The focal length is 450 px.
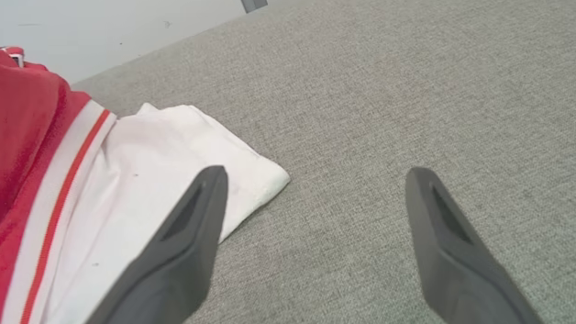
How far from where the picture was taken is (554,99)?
0.21 meters

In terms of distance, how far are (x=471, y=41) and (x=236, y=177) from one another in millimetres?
162

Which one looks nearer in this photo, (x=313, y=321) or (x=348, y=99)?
(x=313, y=321)

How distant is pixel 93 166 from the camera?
0.754 ft

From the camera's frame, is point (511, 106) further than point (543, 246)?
Yes

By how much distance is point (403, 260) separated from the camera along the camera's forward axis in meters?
0.18

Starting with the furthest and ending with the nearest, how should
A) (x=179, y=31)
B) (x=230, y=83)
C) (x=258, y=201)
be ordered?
(x=179, y=31) > (x=230, y=83) > (x=258, y=201)

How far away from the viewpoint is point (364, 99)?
0.25 metres

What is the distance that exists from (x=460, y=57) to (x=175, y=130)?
168 mm

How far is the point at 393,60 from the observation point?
0.27 m

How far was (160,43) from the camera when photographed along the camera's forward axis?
0.58 m

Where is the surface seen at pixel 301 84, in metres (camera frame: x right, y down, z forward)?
(0.008, -0.047, 0.274)

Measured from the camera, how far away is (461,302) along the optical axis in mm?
78

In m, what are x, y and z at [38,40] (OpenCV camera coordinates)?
(-0.296, -0.143, 0.532)

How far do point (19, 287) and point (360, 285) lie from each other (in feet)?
0.45

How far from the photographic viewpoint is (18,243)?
0.20 meters

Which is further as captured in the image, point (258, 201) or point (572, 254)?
point (258, 201)

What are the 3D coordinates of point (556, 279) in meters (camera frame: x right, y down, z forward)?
(0.091, 0.040, 0.155)

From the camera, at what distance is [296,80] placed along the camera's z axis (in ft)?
0.91

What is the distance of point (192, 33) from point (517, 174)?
0.49m

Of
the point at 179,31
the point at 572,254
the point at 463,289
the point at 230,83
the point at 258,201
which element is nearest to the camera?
the point at 463,289

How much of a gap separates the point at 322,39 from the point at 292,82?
0.05 m

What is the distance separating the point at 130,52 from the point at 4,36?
0.14 m
